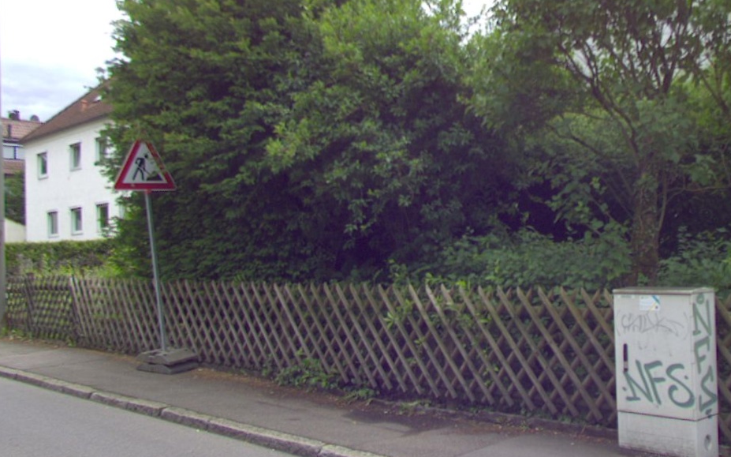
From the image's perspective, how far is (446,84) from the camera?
831 cm

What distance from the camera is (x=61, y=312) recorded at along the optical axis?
502 inches

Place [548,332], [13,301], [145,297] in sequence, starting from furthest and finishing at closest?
[13,301] → [145,297] → [548,332]

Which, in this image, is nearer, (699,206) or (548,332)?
(548,332)

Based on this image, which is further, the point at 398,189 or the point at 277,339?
the point at 277,339

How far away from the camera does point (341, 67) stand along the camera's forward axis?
7.96 metres

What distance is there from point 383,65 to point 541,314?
128 inches

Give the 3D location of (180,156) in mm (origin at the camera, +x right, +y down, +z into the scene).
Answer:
(-2135, -812, 9451)

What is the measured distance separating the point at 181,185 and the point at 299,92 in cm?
218

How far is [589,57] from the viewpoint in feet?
22.5

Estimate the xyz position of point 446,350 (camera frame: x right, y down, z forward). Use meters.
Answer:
(0.72, 1.03, 6.83)

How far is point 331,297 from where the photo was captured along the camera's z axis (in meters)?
8.54

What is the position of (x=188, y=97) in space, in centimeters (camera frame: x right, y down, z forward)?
(-202, -147, 939)

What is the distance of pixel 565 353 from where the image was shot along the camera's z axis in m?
6.53

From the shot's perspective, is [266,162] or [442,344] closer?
[442,344]

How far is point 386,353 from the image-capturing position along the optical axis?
7.66m

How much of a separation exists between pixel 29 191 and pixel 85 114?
5.50 metres

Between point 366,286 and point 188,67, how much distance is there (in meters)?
3.59

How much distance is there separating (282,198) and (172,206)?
1855 mm

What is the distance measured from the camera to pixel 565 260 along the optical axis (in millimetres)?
6811

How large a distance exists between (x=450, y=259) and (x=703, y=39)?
2.94 metres

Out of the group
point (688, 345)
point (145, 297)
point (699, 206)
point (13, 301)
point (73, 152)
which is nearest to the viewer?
point (688, 345)

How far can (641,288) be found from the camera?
20.3 feet
